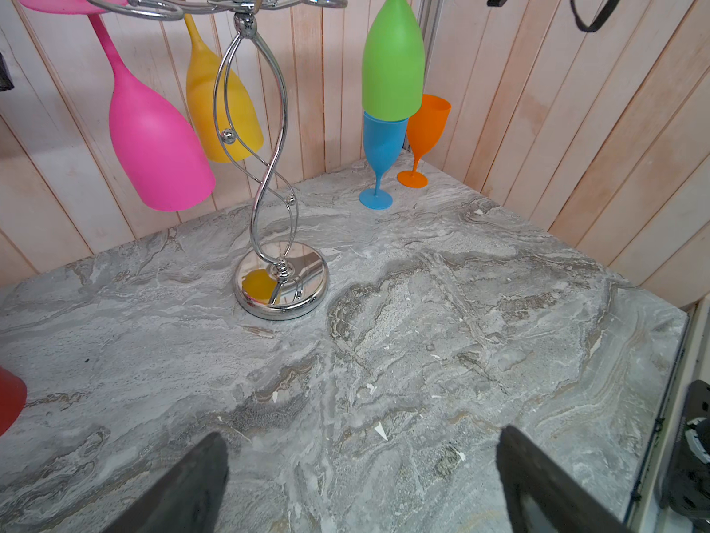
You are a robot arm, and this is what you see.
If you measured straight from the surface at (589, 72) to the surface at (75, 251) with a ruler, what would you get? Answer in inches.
37.1 in.
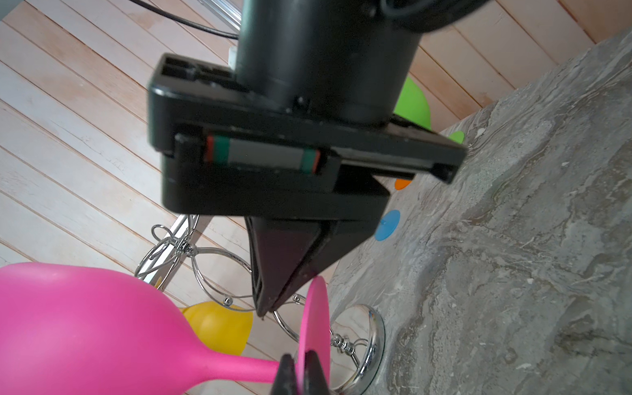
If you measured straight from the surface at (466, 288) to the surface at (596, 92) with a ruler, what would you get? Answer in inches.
10.7 in.
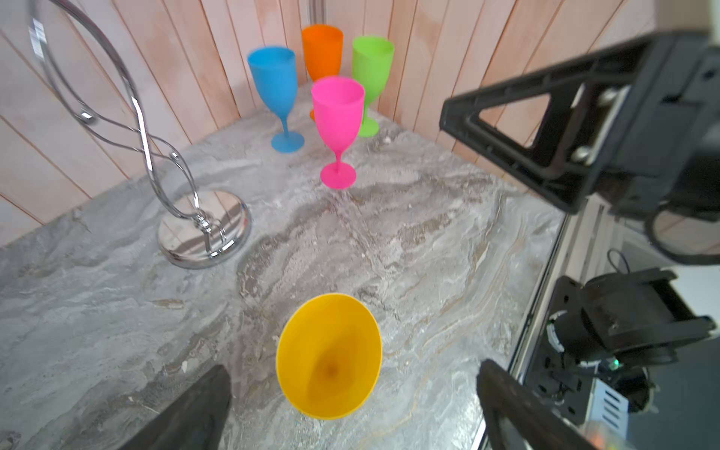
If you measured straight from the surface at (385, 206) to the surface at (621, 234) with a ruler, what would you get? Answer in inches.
18.0 in.
